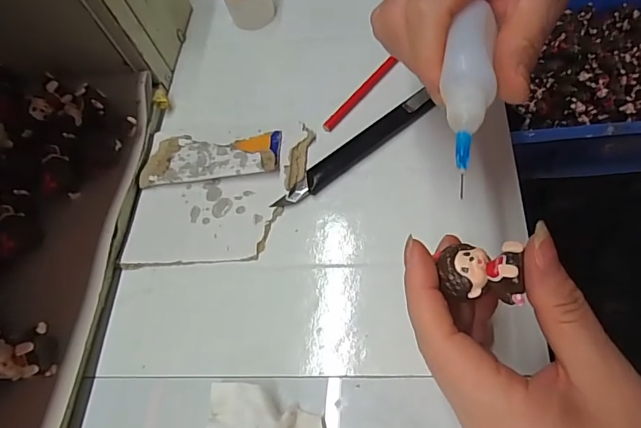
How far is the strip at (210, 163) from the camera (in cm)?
31.1
